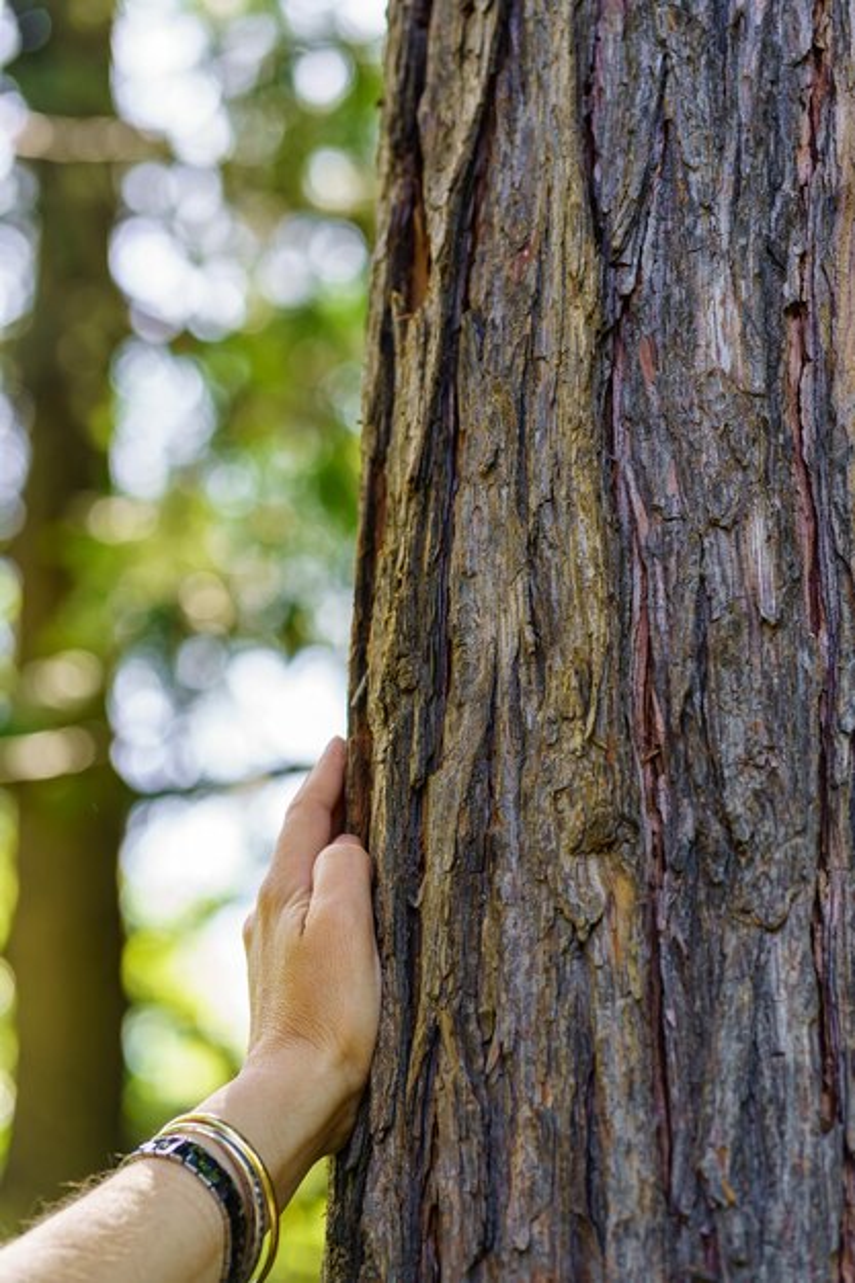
depth to the black beaded bracelet seen at [214, 1185] = 83 centimeters.
pixel [591, 492] to the black beaded bracelet seen at [214, 1185] straight line = 30 centimeters.
viewer distance to the gold bangle seen at [253, 1167] = 84 centimeters.
pixel [849, 130] z distance from camera = 86 centimeters.
est. distance the gold bangle seen at [253, 1167] to pixel [788, 1101] = 21 centimeters.
estimated depth of pixel [788, 1101] = 77 centimeters.
